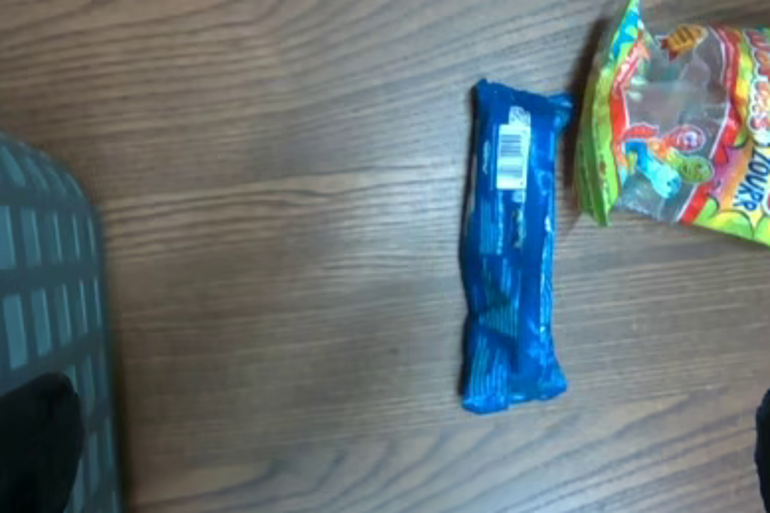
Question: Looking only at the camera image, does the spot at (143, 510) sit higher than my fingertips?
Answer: no

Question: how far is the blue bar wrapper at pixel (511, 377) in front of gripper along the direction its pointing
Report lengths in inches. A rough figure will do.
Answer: 8 in

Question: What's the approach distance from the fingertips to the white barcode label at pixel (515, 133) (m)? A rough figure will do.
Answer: 0.27 m

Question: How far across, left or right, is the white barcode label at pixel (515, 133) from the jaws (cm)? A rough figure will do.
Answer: right by 6 cm

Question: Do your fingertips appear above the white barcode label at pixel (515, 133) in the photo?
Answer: no

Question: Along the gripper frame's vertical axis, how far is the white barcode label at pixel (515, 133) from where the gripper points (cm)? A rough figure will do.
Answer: down by 6 cm

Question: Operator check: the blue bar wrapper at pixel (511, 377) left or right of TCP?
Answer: right

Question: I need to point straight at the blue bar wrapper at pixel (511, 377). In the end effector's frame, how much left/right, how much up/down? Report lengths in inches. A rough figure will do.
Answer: right by 2 in; down by 7 in

